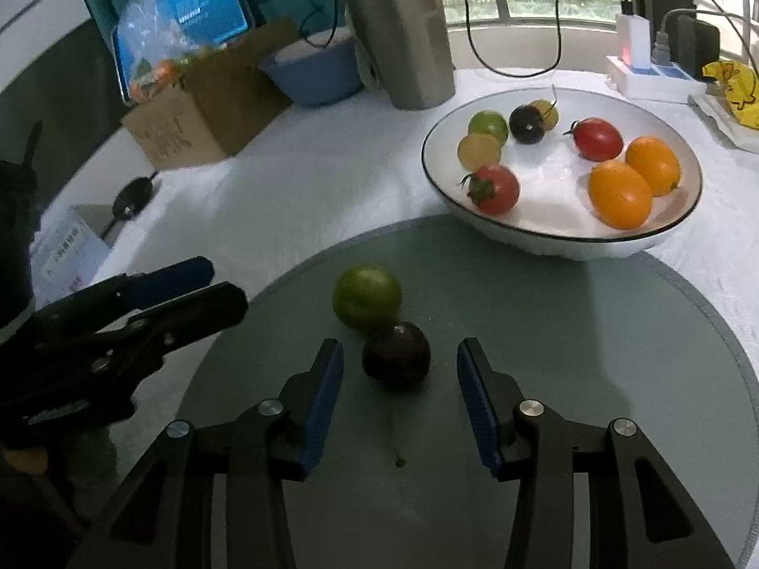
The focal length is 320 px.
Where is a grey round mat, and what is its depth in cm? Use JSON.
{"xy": [588, 338], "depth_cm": 11.9}
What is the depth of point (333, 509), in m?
0.102
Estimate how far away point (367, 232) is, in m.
0.202
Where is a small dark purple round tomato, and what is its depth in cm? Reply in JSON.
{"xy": [396, 354], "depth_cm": 11.9}
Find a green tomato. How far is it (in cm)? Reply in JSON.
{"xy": [367, 297], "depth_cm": 13.8}
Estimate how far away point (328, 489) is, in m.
0.108
